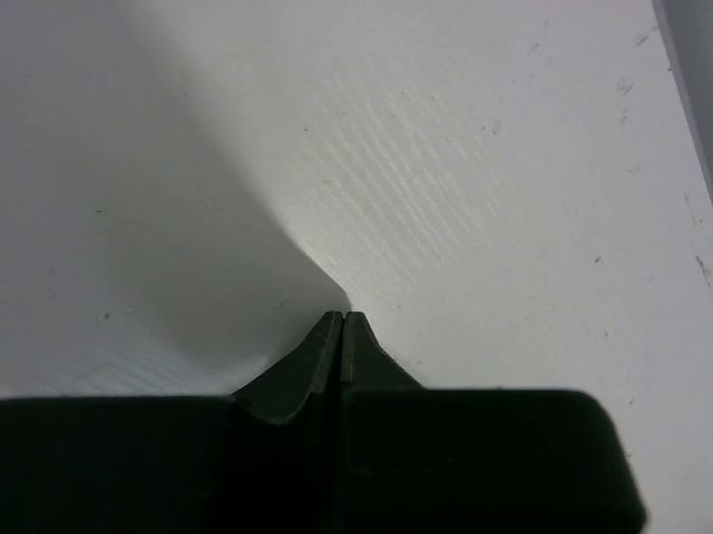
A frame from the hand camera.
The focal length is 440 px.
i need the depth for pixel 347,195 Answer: ~0.137 meters
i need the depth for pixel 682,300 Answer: ~0.229 meters
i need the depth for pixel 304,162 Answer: ~0.128 meters
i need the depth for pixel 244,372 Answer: ~0.140 meters
